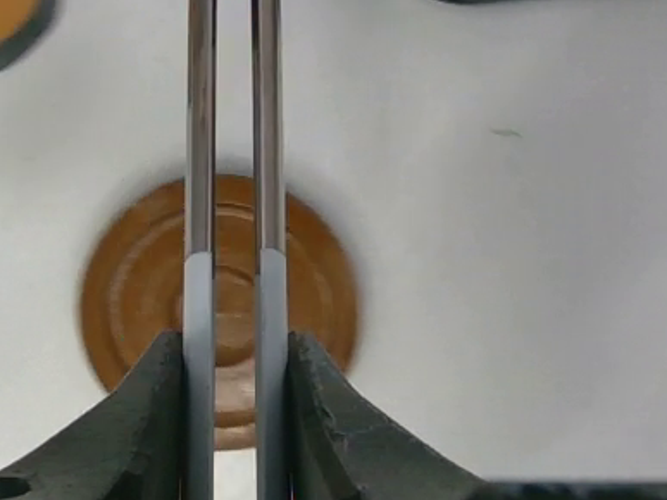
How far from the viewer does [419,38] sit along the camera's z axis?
0.899 feet

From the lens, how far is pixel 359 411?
0.102 meters

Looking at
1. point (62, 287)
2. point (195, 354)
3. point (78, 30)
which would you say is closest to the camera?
point (195, 354)

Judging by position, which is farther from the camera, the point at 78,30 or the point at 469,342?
the point at 469,342

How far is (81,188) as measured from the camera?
27.8cm

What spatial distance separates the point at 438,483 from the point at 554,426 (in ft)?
0.816

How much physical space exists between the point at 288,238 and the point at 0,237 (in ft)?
0.374

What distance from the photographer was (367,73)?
0.275 m

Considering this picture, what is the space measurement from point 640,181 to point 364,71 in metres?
0.110

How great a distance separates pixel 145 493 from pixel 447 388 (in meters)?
0.232

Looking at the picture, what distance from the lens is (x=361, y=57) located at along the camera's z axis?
0.899 feet

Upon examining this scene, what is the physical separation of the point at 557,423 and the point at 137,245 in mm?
181

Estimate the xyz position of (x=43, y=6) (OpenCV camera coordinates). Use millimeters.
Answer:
(-106, -89, 263)

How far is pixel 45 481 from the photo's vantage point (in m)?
0.073

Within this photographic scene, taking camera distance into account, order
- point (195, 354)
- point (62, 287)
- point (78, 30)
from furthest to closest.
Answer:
point (62, 287)
point (78, 30)
point (195, 354)

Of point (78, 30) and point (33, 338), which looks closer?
point (78, 30)

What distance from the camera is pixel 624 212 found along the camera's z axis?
0.957ft

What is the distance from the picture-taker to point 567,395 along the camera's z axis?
12.06 inches

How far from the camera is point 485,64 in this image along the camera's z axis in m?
0.277

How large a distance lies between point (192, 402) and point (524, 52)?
0.201m

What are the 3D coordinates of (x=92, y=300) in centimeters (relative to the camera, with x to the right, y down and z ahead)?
(-9.3, 2.0, 27.9)

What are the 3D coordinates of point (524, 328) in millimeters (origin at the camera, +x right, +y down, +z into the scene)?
(73, 31, 299)

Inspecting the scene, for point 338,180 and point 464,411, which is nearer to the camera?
point 338,180
